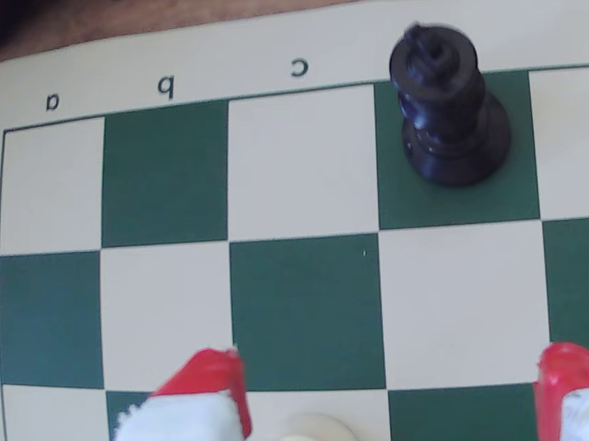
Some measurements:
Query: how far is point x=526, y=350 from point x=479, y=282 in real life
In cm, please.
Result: 1.9
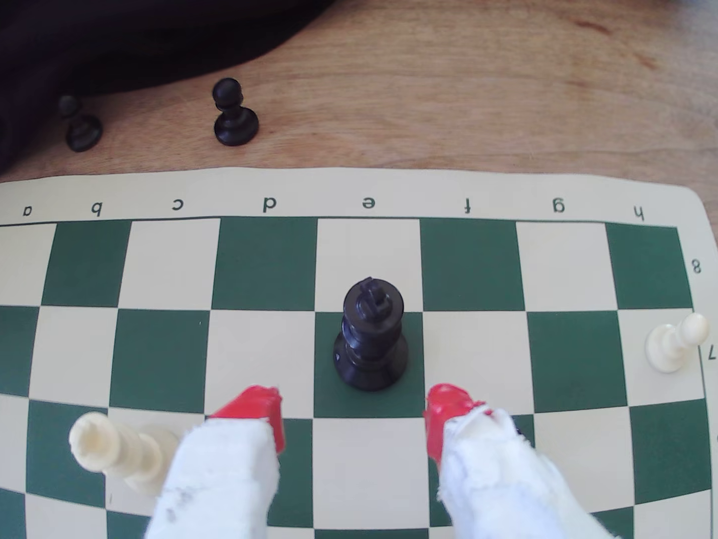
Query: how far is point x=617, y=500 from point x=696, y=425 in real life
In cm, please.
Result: 4.4
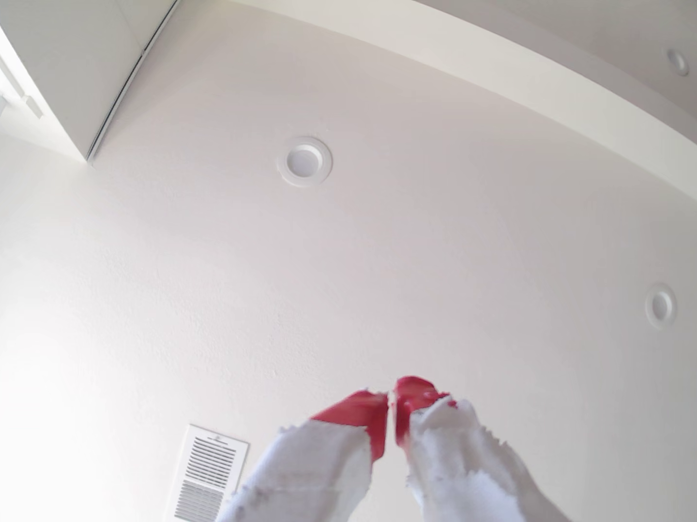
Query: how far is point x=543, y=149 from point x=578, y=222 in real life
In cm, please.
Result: 7.4
